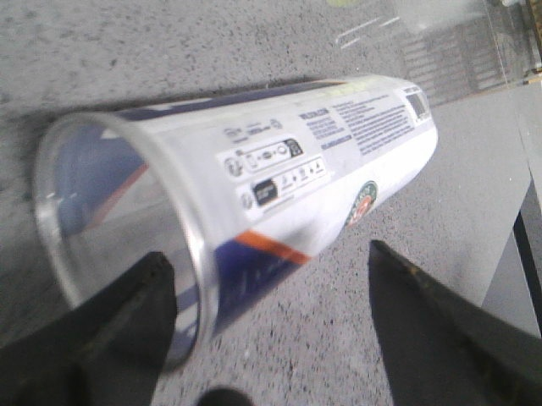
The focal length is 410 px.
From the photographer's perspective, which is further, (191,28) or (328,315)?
(328,315)

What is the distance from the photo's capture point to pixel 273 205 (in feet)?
0.39

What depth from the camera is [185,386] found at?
0.17m

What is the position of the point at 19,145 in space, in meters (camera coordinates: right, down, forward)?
(-0.084, -0.013, 0.140)

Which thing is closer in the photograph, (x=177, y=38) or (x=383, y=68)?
(x=177, y=38)

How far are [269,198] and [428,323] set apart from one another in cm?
5.3

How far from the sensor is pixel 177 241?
17.4 cm

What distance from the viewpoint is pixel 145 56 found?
0.18 metres

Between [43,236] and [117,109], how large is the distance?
57mm

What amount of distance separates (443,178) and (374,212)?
0.16m

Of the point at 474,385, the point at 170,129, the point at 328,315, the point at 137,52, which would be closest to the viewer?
the point at 474,385

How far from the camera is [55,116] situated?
5.89 inches

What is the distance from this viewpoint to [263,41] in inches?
9.62

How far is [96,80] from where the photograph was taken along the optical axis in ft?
0.54

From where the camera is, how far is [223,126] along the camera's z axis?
0.12m

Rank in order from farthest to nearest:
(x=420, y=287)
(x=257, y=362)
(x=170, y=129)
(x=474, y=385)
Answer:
(x=257, y=362)
(x=170, y=129)
(x=420, y=287)
(x=474, y=385)

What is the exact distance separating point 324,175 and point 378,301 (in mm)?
47

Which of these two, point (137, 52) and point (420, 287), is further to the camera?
point (137, 52)

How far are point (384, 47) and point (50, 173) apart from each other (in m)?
0.31

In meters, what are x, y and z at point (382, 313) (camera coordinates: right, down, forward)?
(0.028, 0.033, 0.106)

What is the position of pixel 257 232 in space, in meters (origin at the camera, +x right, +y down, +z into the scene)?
(-0.004, 0.013, 0.115)

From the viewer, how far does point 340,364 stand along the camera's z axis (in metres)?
0.25

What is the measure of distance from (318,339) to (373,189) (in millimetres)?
109
